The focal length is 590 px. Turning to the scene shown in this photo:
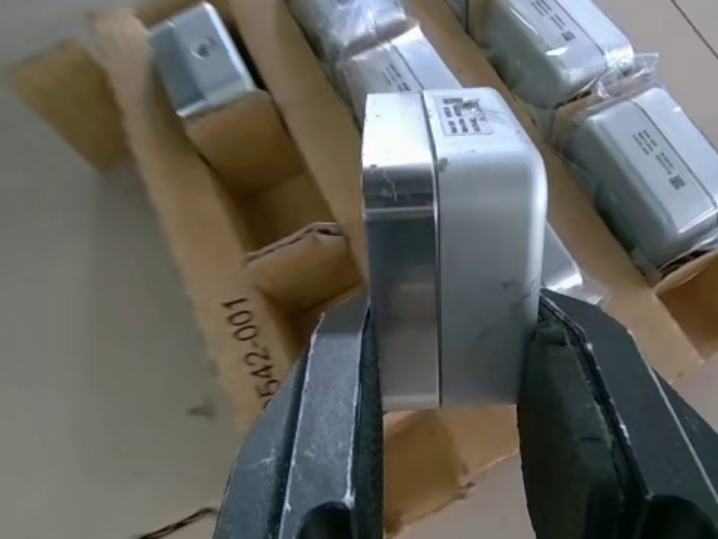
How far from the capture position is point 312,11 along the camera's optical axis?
0.563 feet

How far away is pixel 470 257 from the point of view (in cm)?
7.7

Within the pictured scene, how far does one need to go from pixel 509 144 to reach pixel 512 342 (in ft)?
0.091

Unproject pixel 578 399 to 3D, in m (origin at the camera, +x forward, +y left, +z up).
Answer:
(0.066, -0.025, -0.015)

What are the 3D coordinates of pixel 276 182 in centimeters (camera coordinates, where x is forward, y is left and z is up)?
(18.2, 2.5, 2.6)

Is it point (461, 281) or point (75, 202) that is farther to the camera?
point (75, 202)

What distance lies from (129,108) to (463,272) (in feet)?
0.445

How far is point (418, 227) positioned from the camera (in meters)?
0.076

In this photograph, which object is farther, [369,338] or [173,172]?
[173,172]

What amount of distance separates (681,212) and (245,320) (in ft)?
0.347

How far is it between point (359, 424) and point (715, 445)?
38 millimetres

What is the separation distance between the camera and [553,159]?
0.155 m

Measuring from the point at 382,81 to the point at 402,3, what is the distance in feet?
0.092

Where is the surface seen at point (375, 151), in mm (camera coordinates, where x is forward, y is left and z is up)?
(79, -2, 16)

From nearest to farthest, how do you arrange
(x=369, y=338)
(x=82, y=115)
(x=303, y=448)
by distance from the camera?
1. (x=303, y=448)
2. (x=369, y=338)
3. (x=82, y=115)

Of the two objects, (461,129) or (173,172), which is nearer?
(461,129)

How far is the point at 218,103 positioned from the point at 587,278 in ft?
0.349

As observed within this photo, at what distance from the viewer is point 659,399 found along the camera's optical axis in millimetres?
64

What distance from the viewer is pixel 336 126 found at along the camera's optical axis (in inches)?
6.55

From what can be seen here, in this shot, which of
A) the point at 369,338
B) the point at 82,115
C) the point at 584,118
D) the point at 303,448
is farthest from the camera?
the point at 82,115

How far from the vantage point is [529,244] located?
2.99 inches

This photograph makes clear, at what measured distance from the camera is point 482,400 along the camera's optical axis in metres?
0.091

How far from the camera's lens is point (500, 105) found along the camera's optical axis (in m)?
0.088
